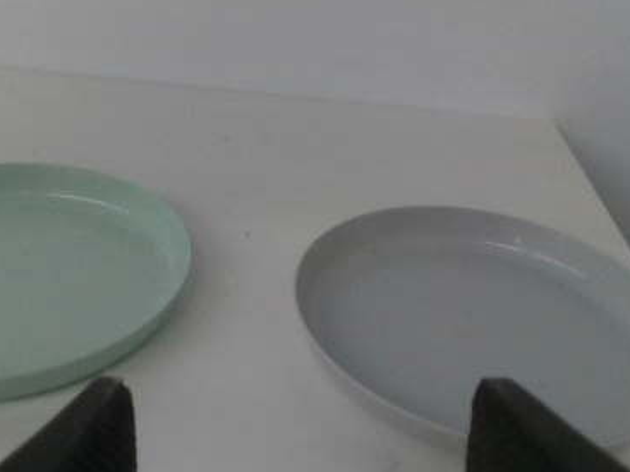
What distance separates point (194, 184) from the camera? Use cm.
48.7 cm.
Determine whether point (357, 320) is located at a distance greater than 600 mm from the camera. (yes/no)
No.
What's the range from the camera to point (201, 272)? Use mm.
406 mm.
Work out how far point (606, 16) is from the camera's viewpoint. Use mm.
604 mm.
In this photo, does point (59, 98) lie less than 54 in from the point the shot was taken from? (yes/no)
Yes.
